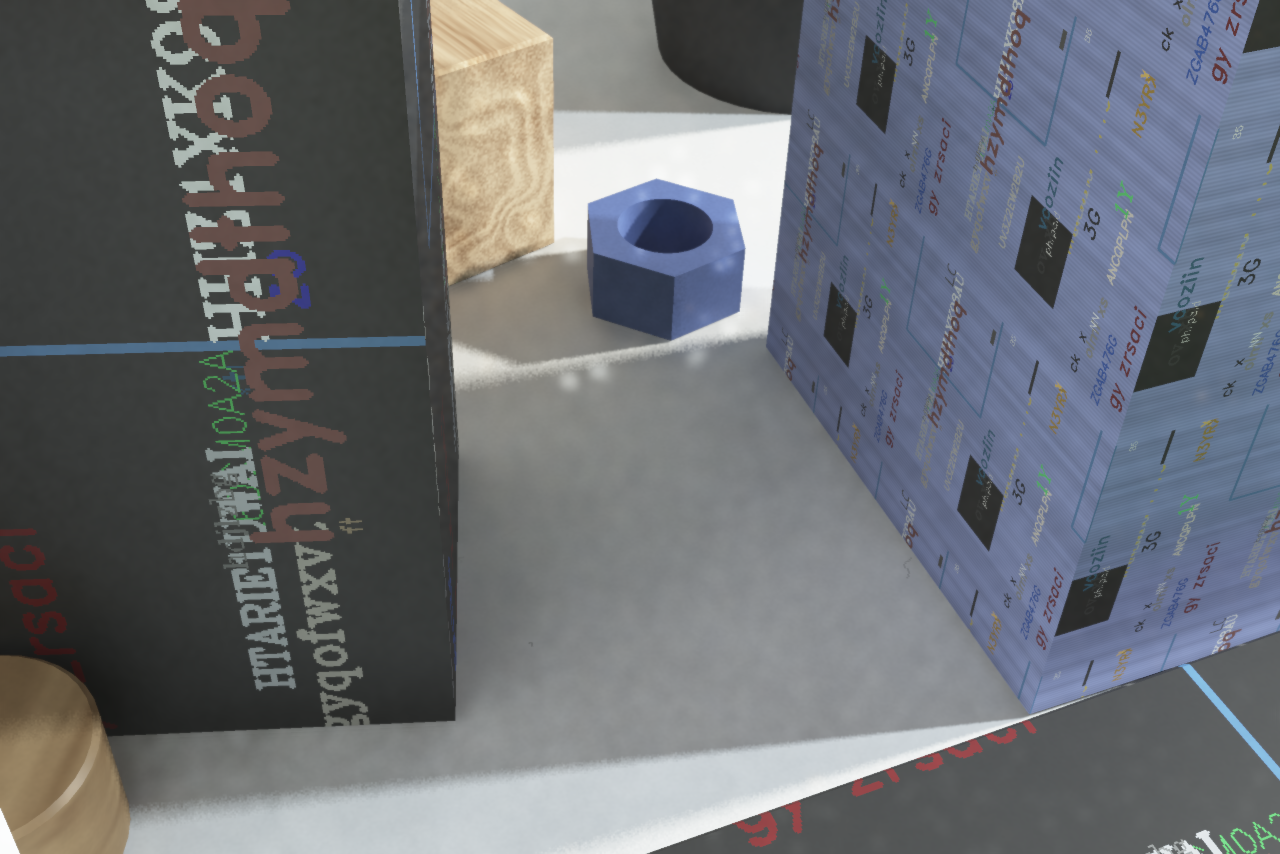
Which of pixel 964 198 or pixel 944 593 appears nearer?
pixel 964 198

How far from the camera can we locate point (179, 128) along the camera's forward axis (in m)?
0.173

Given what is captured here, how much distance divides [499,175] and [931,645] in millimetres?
137

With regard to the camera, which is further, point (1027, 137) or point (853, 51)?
point (853, 51)

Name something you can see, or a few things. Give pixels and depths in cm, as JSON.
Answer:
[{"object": "nut", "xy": [664, 280], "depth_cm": 31.6}]

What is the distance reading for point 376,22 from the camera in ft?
0.547

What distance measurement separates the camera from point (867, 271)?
0.272 metres

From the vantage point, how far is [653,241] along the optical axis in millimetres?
342

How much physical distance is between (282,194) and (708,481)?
0.132 meters

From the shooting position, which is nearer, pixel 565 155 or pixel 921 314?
pixel 921 314

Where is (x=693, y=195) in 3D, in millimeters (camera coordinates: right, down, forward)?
(12, -51, 337)

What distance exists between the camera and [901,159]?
25.2 centimetres

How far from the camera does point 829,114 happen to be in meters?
0.272

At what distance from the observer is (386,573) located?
0.225 metres

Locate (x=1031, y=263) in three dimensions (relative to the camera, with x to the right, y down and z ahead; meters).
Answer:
(0.057, -0.024, 0.223)

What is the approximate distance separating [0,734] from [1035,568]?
15.6cm

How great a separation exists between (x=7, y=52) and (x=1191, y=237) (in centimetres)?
14.0

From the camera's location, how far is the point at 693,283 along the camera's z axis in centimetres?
31.9
